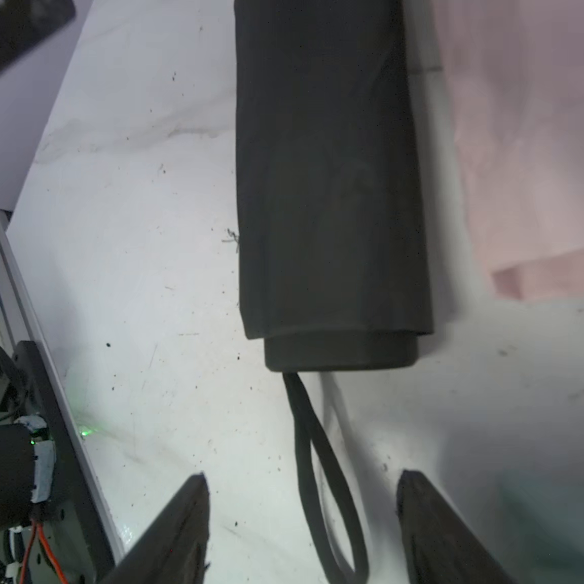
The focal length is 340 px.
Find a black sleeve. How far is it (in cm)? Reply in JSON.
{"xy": [328, 175], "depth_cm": 11.0}
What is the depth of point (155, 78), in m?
0.24
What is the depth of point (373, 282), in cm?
9.9
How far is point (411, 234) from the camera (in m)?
0.10
